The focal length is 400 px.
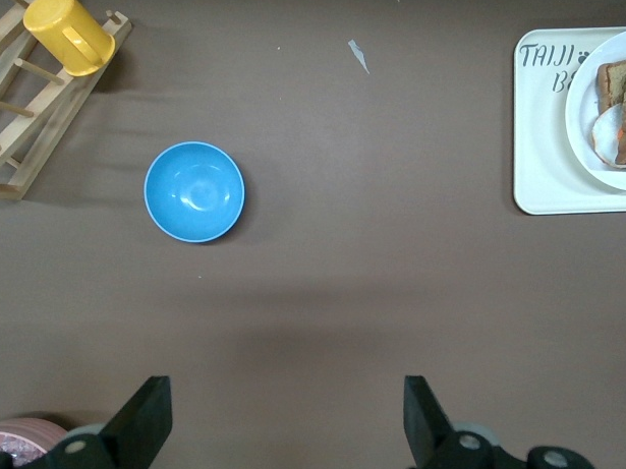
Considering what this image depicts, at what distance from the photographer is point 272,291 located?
1.943 feet

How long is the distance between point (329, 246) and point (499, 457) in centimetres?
49.0

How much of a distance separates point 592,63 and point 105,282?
30.52 inches

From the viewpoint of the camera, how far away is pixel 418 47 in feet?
1.861

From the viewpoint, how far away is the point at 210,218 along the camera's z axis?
1.870ft

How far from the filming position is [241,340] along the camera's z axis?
1.960 ft

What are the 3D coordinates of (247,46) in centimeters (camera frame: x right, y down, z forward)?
(-9.4, -27.0, 56.4)

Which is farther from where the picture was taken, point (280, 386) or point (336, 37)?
point (280, 386)

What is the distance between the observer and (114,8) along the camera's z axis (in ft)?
1.833

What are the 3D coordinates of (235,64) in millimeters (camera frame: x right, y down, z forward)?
(-111, -245, 566)

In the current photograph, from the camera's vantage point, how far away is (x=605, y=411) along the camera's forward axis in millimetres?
611

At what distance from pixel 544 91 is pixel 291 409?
610 millimetres

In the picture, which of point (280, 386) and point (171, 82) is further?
point (280, 386)

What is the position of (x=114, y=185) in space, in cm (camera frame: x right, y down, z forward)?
(-29.2, -7.2, 57.7)

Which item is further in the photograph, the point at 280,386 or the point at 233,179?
the point at 280,386

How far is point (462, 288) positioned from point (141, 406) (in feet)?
1.800

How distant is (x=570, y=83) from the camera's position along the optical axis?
0.573 metres

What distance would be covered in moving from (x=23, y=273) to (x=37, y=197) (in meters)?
0.115

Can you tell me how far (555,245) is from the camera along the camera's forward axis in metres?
0.592

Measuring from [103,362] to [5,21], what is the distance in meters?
0.492

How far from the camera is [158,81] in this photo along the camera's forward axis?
1.858 ft
